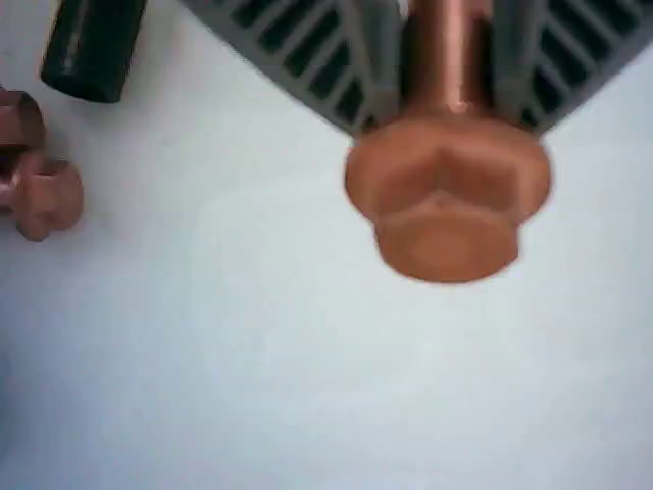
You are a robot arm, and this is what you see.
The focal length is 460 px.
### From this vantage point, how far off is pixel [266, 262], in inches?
9.4 in

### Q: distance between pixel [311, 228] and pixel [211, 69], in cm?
8.7 cm

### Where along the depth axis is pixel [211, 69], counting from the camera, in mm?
214 mm

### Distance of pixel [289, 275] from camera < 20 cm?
no

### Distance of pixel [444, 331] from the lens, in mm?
243 mm

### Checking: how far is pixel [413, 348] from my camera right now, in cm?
24.6 cm

